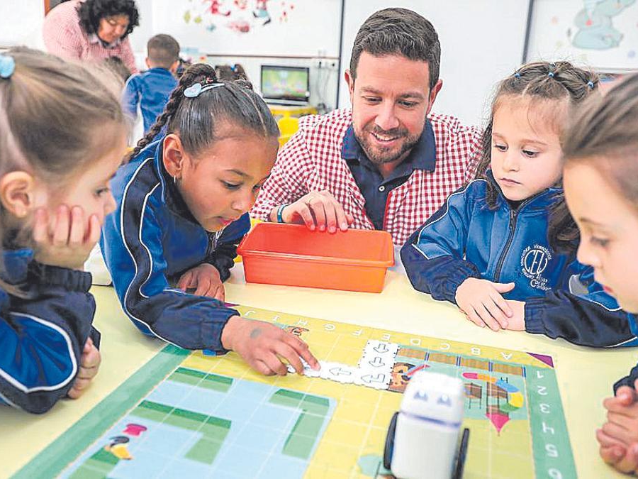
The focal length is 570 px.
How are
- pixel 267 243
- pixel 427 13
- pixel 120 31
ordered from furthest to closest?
pixel 427 13, pixel 120 31, pixel 267 243

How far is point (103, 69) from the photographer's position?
0.73 m

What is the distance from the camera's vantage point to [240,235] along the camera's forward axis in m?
1.27

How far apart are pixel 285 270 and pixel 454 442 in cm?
61

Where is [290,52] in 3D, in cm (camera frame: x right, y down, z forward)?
(-25, -166, 509)

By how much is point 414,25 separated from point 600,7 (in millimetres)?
2828

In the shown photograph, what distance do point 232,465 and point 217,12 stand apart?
528 centimetres

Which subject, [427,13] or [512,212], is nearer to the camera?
[512,212]

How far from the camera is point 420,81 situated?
1.37 m

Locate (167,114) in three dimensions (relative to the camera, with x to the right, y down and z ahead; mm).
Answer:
(-280, -231, 1051)

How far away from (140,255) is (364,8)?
12.1 ft

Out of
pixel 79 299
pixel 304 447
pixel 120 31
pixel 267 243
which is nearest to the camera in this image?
pixel 304 447

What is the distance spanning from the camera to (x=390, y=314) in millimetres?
1021

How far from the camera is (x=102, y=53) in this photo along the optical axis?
3304 millimetres

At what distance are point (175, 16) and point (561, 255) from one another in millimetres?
5154

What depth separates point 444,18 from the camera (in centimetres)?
387

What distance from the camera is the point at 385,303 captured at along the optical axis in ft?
3.52

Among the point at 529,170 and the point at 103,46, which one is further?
the point at 103,46

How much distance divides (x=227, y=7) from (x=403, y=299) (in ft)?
15.7

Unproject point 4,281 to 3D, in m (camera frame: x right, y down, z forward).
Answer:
(-0.36, 0.05, 0.64)

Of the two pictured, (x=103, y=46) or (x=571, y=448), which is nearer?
(x=571, y=448)

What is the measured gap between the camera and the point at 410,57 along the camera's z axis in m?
1.33

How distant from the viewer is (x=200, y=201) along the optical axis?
3.33 ft
